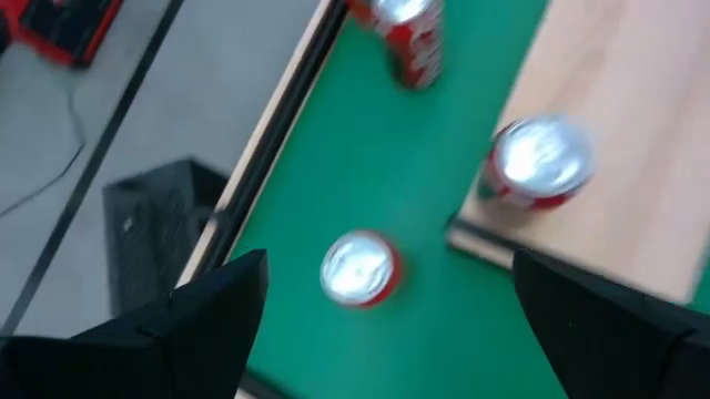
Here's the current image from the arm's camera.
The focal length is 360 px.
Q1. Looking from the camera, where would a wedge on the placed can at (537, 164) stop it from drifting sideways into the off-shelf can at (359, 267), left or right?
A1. Left.

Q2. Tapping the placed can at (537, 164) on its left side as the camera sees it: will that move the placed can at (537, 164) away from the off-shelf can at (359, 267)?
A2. Yes.

